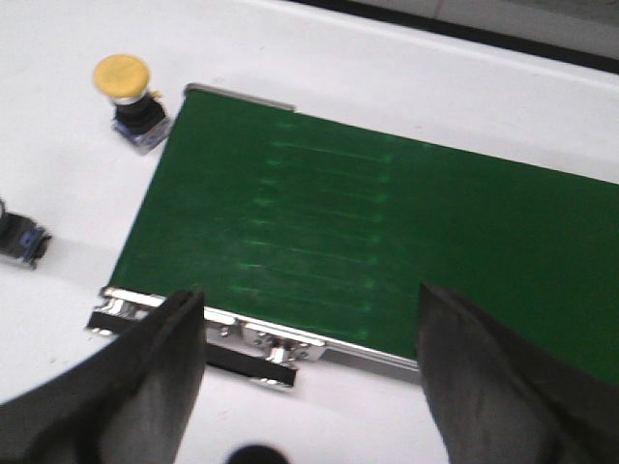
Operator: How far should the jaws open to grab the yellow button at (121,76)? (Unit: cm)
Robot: about 3.7cm
